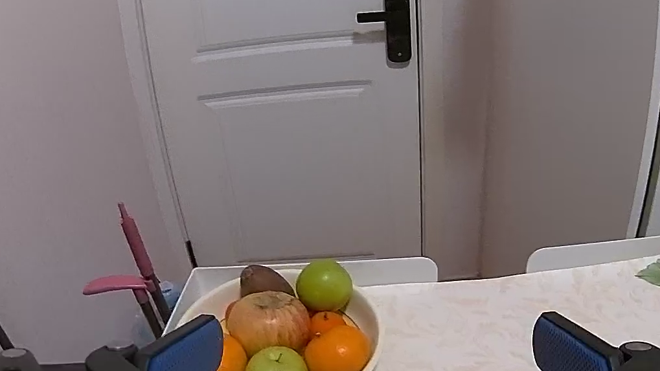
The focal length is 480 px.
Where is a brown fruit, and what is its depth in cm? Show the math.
Pixel: (256, 278)
Endpoints: (239, 281), (286, 280)
Apparent size = sqrt((286 - 239)^2 + (281 - 280)^2) = 47 px
True size ≈ 4.6 cm
Depth = focal length * true size / apparent size = 480 * 4.6 / 47 = 47.0 cm
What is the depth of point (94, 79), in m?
1.013
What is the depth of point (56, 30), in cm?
82.8
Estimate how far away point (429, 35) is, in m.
1.218
